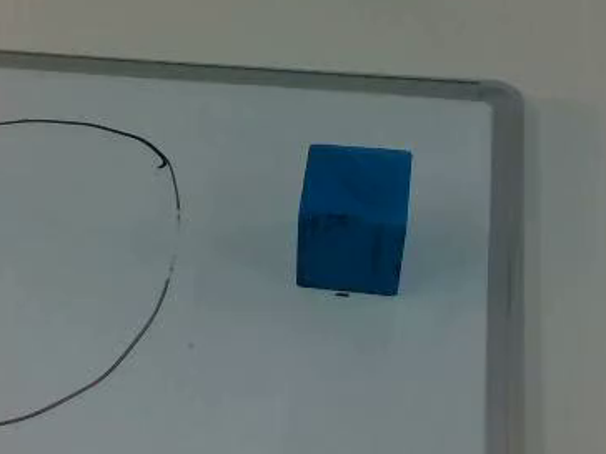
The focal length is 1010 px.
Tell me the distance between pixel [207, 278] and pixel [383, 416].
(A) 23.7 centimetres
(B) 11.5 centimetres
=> (B)
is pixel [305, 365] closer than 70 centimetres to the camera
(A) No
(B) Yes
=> (B)
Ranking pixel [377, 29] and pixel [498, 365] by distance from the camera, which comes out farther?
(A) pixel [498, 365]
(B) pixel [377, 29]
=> (B)
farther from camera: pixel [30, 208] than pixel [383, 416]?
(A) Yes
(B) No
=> (A)
